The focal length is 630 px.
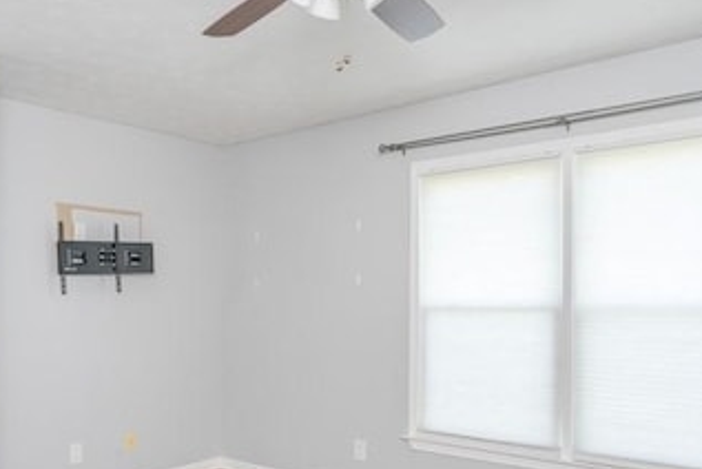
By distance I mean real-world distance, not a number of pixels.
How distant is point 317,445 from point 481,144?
231 cm

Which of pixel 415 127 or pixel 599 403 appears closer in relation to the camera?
pixel 599 403

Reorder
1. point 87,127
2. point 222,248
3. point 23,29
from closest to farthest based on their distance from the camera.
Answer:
1. point 23,29
2. point 87,127
3. point 222,248

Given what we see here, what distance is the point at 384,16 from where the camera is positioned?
208cm

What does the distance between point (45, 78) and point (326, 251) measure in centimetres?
214

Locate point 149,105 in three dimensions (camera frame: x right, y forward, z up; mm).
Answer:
(-1310, 4020, 823)

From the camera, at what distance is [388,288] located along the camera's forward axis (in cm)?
425

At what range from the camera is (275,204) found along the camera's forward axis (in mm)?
4871

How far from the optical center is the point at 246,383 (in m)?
4.85

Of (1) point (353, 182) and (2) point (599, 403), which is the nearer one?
(2) point (599, 403)

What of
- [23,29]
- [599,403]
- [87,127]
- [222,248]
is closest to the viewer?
[23,29]

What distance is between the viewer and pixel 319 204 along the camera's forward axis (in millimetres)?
4632

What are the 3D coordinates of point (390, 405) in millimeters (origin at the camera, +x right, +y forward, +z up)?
(249, 4149, -1150)

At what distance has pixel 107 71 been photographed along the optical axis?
3418 mm

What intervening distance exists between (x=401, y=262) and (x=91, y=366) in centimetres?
221

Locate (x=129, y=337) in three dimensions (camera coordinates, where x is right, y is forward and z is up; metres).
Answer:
(-1.60, 4.29, -0.74)

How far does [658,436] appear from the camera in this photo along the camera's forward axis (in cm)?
332

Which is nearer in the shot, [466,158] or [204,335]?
[466,158]

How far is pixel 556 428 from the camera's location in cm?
359

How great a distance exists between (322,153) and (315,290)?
3.25 ft

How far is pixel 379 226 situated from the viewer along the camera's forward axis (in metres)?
4.33

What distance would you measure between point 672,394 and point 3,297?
3753 mm

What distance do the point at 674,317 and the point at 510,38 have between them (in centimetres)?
159
